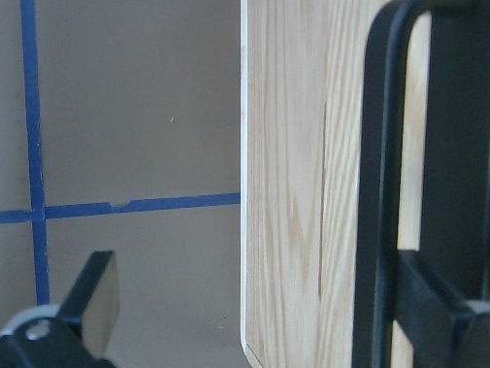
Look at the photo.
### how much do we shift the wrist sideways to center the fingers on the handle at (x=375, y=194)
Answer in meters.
Around 0.04 m to the right.

